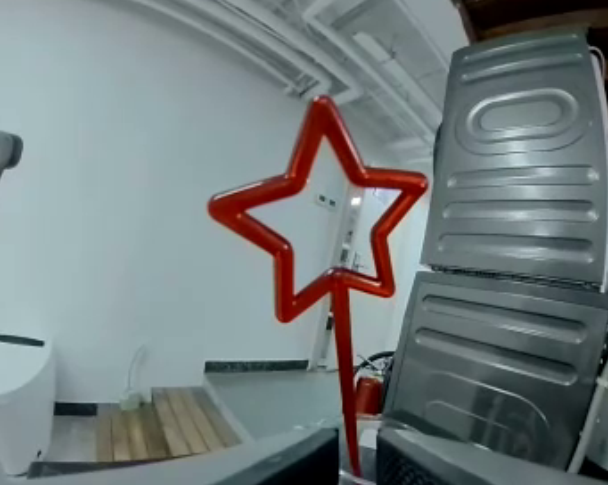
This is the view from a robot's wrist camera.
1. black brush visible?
no
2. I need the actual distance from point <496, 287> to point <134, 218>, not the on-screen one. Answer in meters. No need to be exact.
1.8 meters
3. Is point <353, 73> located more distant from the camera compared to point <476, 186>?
yes
